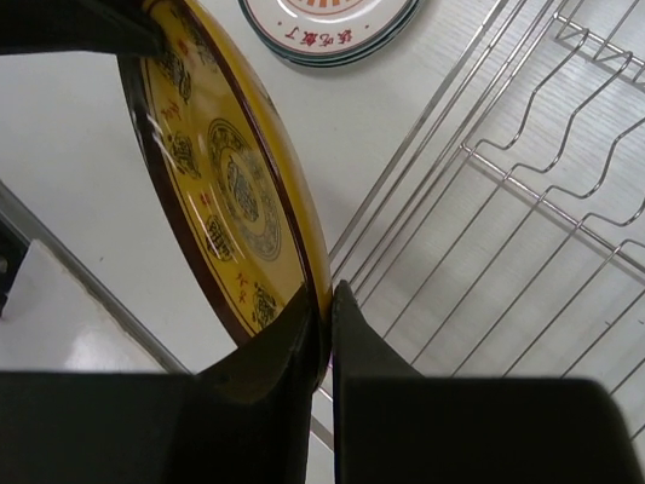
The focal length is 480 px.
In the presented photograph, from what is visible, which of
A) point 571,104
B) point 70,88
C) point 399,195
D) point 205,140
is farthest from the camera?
point 70,88

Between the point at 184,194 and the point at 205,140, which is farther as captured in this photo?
the point at 184,194

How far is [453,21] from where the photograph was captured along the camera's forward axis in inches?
14.61

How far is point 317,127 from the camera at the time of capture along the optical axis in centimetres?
42.8

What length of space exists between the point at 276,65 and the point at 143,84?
25.9 cm

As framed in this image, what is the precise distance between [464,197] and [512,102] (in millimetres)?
82

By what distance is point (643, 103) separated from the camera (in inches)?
12.63

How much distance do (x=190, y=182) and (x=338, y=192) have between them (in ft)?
0.717

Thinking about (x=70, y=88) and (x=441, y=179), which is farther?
(x=70, y=88)

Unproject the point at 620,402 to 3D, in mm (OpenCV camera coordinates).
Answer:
(223, 120, 342)

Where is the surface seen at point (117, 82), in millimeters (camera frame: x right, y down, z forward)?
(-221, -173, 521)

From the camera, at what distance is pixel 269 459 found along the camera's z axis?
2.17 inches

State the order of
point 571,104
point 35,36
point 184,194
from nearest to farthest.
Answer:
point 35,36 → point 184,194 → point 571,104

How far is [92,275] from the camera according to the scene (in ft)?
1.844

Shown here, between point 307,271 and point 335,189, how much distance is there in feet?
1.003

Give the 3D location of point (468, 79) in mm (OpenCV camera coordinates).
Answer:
(117, -130, 370)

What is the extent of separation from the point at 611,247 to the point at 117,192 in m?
0.484

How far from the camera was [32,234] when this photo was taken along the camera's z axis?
59.6 centimetres

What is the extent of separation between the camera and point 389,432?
3.1 centimetres

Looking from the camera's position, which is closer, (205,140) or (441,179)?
(205,140)

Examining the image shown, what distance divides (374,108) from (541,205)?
159 millimetres

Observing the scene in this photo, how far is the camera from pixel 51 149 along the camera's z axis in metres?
0.572

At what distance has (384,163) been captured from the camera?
40.5 centimetres
